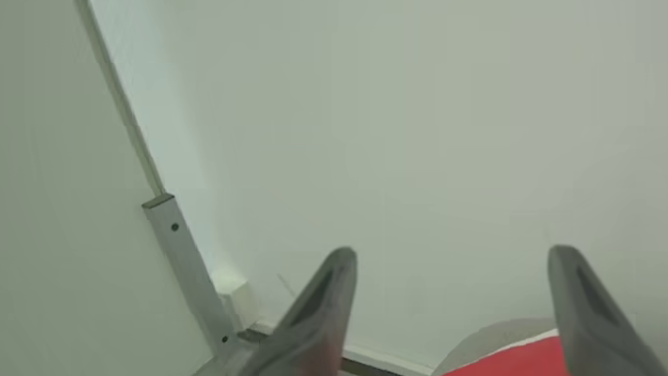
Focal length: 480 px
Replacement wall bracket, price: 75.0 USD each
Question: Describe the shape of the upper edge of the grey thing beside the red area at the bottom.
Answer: Its upper edge is curved like an arc.

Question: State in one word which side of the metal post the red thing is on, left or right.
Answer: Right

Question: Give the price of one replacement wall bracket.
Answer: 75.0 USD

Question: How far does the camera sit from the grey metal post located at (191, 277)? I need it in inches. Roughly is fine.
Answer: 33 in

Question: For the log: distance between the spot at (378, 132) and the grey metal post located at (191, 277)? I need it in inches. Roughly is fine.
Answer: 17 in

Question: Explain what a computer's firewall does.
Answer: A firewall monitors network traffic and blocks connections that its rules don't allow.

Question: Is the spot at (378, 132) farther from the camera than the spot at (139, 159)?
Answer: no

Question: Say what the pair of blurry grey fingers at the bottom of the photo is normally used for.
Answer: They are normally used for gripping and picking up objects.

